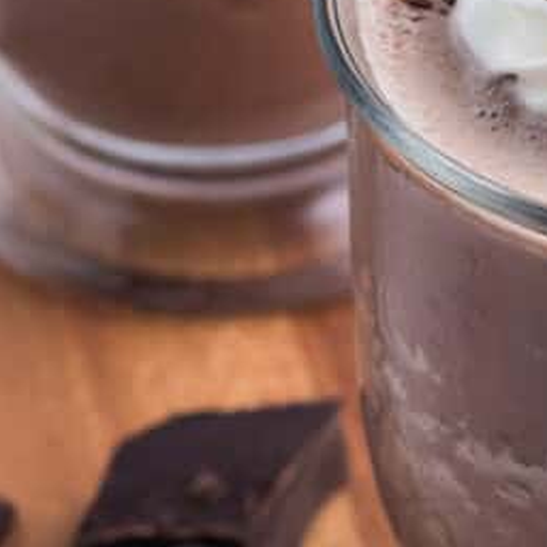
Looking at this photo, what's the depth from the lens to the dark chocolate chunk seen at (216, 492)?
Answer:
about 52.4 cm
